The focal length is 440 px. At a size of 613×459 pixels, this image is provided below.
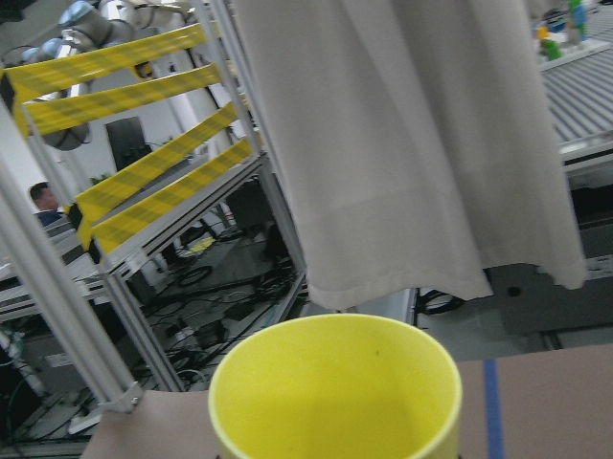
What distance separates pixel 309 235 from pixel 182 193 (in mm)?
894

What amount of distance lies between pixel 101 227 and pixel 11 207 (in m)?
0.973

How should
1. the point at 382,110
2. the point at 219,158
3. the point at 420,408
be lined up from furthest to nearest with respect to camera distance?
the point at 219,158 > the point at 382,110 > the point at 420,408

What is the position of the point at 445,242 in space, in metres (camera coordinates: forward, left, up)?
(0.899, -0.282, -0.022)

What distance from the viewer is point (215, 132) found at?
201.6 cm

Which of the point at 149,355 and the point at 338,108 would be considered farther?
the point at 149,355

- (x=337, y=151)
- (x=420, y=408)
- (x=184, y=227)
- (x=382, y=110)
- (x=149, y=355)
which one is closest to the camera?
(x=420, y=408)

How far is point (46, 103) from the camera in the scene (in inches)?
49.46

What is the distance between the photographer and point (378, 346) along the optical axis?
0.161m

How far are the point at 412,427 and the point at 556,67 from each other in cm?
160.8

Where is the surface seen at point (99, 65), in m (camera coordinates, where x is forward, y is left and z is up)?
(1.465, 0.685, 0.549)

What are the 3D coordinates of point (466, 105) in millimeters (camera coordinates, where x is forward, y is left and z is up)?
(824, -297, 234)

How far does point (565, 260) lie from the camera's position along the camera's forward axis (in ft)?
2.603

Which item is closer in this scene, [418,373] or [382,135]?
[418,373]

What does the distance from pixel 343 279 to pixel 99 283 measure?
0.734m

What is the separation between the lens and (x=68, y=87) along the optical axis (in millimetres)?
1340

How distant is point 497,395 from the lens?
0.340 meters

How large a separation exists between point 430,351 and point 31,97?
1.400m

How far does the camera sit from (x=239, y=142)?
2.208 meters

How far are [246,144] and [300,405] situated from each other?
7.158 feet

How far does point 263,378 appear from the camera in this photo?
0.507ft

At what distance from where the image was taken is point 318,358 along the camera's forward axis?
0.545 ft

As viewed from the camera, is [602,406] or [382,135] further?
[382,135]
